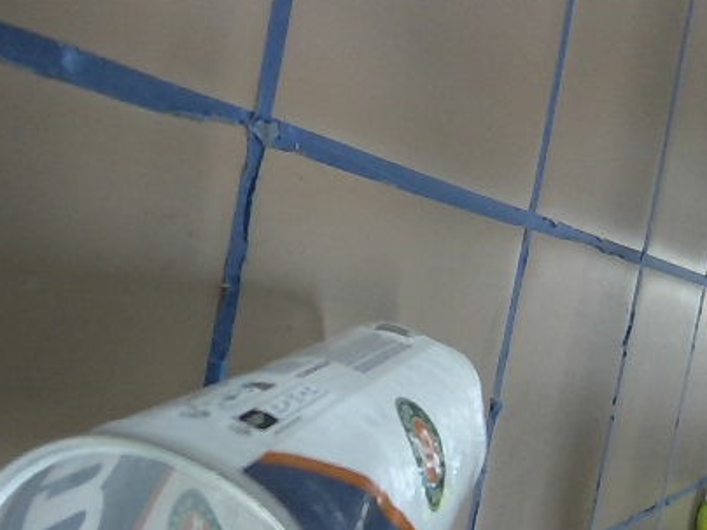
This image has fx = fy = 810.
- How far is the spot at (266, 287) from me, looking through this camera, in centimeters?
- 29.4 cm
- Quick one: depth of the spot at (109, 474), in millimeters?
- 182 mm
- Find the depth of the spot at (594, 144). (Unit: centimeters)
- 54.0 cm
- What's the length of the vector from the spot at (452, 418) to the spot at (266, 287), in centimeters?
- 9.9 cm
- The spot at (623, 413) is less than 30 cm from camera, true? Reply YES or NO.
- NO
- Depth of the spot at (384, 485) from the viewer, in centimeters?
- 16.7 cm
